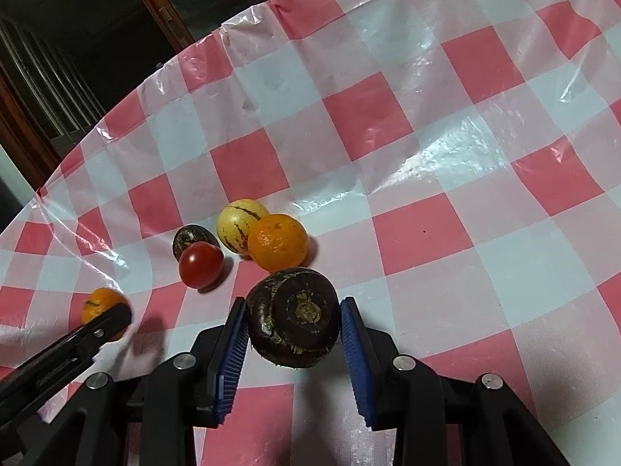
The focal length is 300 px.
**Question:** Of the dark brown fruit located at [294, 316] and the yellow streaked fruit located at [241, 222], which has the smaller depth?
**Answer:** The dark brown fruit

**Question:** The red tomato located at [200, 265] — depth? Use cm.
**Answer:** Approximately 22.0 centimetres

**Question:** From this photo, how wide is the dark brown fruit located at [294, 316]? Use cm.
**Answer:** Approximately 3.6 centimetres

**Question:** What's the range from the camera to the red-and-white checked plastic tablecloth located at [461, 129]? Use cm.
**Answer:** Approximately 18.9 centimetres

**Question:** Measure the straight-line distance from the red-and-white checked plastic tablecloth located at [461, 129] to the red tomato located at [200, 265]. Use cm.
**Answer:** Approximately 22.5 centimetres

